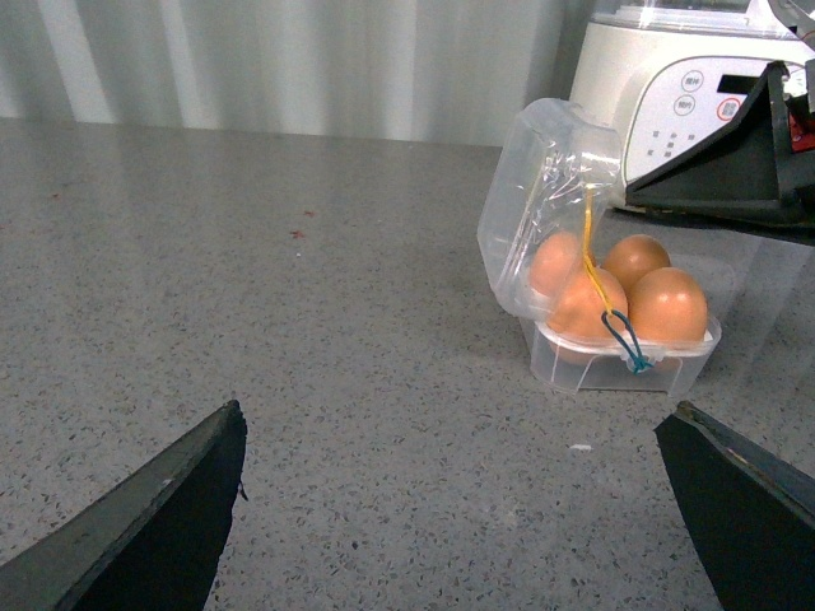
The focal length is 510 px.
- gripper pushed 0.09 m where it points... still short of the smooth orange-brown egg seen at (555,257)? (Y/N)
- Y.
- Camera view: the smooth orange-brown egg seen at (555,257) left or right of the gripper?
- Right.
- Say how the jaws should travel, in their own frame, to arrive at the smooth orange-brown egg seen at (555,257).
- Right by 0.063 m, down by 0.029 m, forward by 0.146 m.
